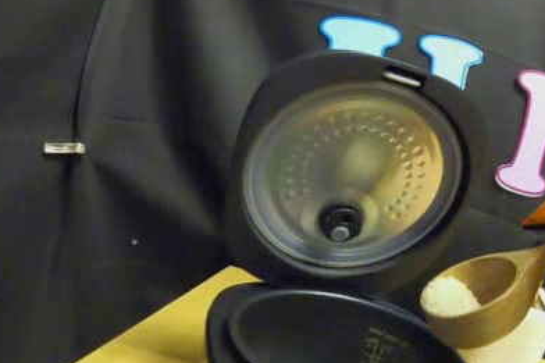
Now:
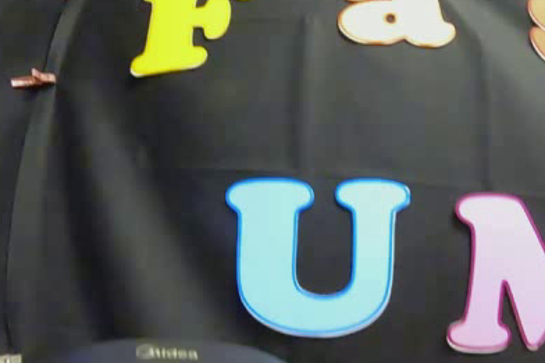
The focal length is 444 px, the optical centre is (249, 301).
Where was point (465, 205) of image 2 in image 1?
[526, 76]
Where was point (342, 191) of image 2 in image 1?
[426, 41]
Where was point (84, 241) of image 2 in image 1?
[170, 50]
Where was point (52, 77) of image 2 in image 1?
out of view
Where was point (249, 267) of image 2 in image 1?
hidden
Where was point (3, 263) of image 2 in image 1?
[82, 64]
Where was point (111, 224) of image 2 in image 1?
[204, 37]
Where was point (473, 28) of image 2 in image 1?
out of view
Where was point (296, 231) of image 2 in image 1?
hidden
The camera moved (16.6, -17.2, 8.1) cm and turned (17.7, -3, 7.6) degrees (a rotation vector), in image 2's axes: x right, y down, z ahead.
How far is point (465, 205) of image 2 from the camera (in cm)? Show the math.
Same point in image 1: (526, 76)
Lens distortion: too large to triangulate
Estimated depth ≈ 67.9 cm
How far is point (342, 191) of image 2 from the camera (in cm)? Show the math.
Same point in image 1: (426, 41)
Lens distortion: too large to triangulate
Estimated depth ≈ 75.1 cm
